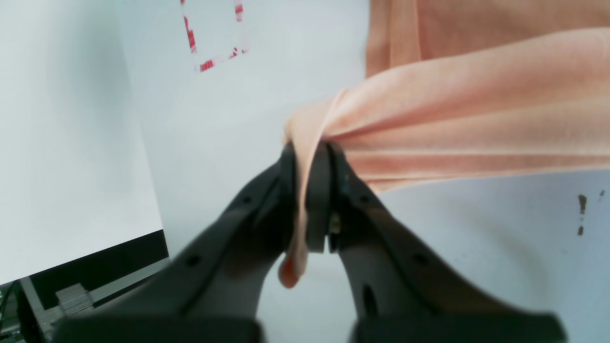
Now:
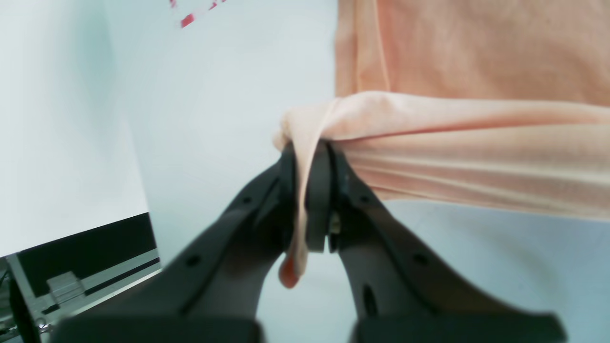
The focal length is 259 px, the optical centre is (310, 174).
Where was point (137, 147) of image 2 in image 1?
[152, 170]
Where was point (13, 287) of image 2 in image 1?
[21, 299]
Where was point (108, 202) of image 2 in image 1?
[121, 220]
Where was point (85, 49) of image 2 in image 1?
[100, 73]
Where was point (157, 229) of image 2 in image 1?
[171, 250]
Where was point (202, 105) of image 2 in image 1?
[219, 134]
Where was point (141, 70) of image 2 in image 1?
[157, 97]
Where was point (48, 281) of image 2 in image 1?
[57, 293]
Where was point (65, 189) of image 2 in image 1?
[80, 209]
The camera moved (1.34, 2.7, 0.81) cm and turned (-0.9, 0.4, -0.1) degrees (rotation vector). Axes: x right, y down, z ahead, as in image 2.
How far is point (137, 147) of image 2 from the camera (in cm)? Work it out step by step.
In image 1: (152, 170)
Lens distortion: small
Without the rotation = (152, 170) rotated by (0.9, -0.4, 0.1) degrees = (149, 166)
Parallax in y = 166 - 147 = 19 px
Pixels from centre = 166 - 174 = -8 px
Depth = (focal length * move down - pixels from centre * move ahead) / parallax = (259 * 2.7 - (-8) * 0.81) / 19 = (699.3 - (-6.48)) / 19 = 705.78 / 19 = 37.1 cm
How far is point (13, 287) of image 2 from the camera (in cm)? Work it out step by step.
In image 1: (21, 299)
Lens distortion: too large to triangulate
Estimated depth: about 68.2 cm
